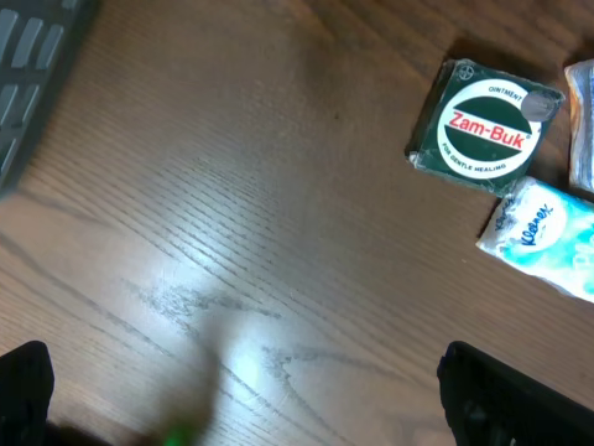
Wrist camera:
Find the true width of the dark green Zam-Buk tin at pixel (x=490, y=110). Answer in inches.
approximately 2.6 inches
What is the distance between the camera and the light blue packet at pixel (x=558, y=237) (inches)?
approximately 9.2 inches
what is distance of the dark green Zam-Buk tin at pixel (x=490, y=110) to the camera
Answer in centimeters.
approximately 22.6 centimeters
